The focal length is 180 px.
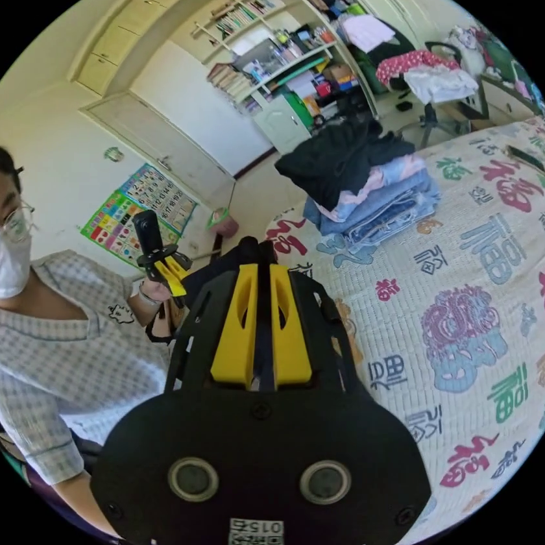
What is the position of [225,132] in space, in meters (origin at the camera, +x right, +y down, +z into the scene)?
(-0.578, -1.766, 1.854)

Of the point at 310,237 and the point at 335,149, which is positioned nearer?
the point at 335,149

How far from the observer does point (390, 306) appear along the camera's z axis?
313 mm

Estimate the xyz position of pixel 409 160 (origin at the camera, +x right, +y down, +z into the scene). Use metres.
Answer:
(0.255, -0.203, 0.242)

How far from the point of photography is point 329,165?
0.281 meters

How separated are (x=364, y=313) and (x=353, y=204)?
0.215 m

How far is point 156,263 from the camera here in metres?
0.287

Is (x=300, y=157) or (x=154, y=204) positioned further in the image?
(x=154, y=204)

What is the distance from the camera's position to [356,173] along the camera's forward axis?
0.863 feet

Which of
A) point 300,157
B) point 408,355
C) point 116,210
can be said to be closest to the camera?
point 408,355

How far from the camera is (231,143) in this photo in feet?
6.583

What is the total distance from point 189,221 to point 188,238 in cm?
18.9

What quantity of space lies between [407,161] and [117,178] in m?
1.767

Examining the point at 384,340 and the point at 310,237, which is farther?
the point at 310,237

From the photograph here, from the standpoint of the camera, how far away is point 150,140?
55.39 inches

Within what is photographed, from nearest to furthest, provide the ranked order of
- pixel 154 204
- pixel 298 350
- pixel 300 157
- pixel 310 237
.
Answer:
pixel 298 350, pixel 300 157, pixel 310 237, pixel 154 204

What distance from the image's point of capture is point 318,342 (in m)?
0.070

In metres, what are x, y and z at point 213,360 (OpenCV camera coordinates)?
(-0.022, 0.034, 0.063)

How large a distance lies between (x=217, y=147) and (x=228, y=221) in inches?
49.54

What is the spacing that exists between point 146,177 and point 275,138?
4.550 ft

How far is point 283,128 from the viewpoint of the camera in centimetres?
157.6

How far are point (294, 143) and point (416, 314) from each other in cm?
210.1

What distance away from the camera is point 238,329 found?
75 millimetres
